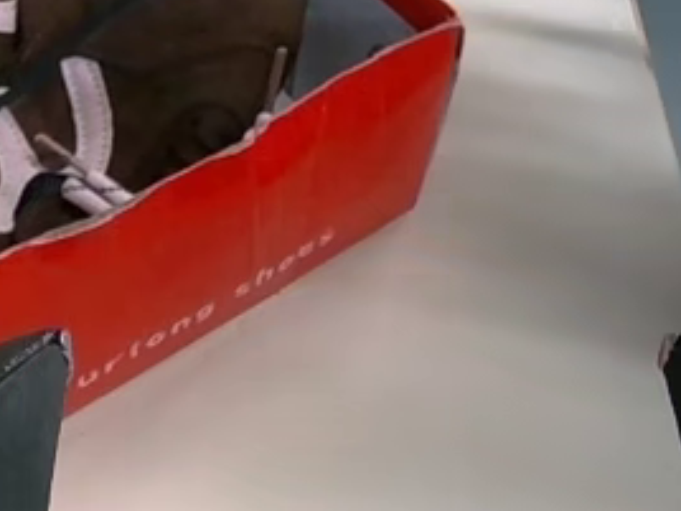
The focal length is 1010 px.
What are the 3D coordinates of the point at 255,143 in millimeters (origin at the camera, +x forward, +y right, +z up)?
(253, -21, 28)

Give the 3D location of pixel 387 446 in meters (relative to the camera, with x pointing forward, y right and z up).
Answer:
(0.297, 0.014, -0.057)

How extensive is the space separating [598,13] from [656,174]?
3.64 inches

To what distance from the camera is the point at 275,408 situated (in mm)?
300

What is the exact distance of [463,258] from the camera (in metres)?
0.343

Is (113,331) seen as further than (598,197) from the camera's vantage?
No

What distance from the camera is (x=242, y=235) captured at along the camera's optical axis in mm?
283

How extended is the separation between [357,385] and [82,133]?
11.0cm

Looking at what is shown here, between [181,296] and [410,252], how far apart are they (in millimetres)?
90

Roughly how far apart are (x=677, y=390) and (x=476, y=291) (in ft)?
0.761

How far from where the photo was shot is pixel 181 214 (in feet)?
0.832

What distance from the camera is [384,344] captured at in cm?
31.8

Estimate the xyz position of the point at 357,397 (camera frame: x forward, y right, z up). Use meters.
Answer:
(0.305, 0.005, -0.043)

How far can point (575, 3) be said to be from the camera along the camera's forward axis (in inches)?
17.27

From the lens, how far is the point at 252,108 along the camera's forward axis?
1.010ft

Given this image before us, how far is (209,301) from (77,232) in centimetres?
7.5

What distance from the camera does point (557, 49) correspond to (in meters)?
0.418

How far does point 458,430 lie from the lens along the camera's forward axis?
0.303 meters

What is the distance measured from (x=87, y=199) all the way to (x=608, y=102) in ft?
0.714
